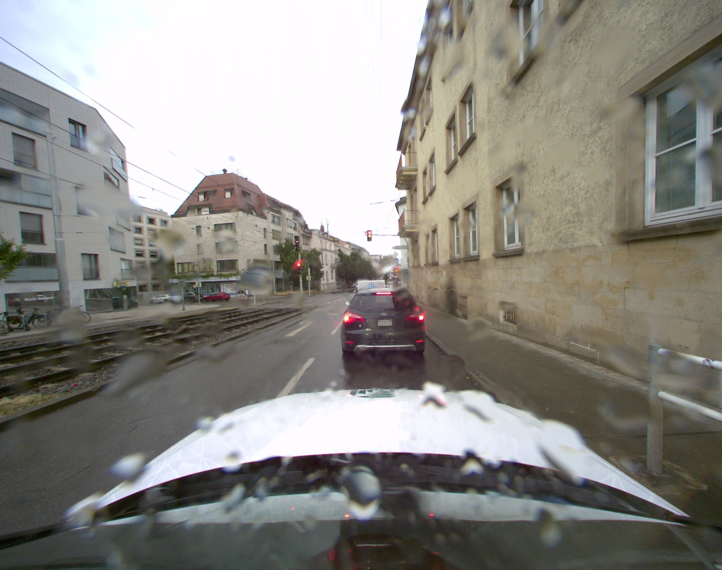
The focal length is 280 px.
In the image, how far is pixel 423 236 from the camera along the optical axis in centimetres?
1740

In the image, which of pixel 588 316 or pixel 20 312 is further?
pixel 20 312

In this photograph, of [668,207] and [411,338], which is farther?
[411,338]

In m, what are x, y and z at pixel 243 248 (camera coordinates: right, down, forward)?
(-20.10, -6.19, 47.98)

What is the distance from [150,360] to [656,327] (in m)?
8.69

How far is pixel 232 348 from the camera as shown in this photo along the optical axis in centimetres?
716

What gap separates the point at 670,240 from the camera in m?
3.06

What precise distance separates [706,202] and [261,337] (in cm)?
939

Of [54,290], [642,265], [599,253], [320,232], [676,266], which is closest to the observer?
[676,266]

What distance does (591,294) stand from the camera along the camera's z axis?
424 cm

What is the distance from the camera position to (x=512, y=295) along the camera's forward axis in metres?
6.66

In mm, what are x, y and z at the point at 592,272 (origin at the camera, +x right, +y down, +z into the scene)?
(3608, -190, 4187)

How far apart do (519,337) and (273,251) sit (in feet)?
164

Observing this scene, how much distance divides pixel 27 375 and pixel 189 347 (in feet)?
9.30

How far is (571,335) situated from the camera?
15.4 ft

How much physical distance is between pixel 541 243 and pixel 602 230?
57.4 inches

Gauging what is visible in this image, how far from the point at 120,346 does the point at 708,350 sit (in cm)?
1209

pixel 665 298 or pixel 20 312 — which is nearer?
pixel 665 298

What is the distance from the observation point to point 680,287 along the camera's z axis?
298cm

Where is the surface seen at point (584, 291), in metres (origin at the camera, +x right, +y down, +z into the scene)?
(3.64, 0.10, 4.37)

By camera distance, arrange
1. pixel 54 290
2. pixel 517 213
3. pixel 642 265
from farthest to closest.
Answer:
pixel 54 290
pixel 517 213
pixel 642 265

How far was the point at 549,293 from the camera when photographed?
5.23m

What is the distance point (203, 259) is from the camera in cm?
4956
